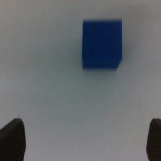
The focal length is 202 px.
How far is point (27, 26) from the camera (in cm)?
32.1
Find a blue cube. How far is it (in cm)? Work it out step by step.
Pixel: (102, 43)
Edge pixels: (82, 44), (122, 44)
Apparent span = 122 - 82 = 40 px
Physical span ≈ 4.9 cm
Depth = focal length * physical span / apparent span = 202 * 4.9 / 40 = 24.7 cm
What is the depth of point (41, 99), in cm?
29.6
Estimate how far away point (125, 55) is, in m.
0.300
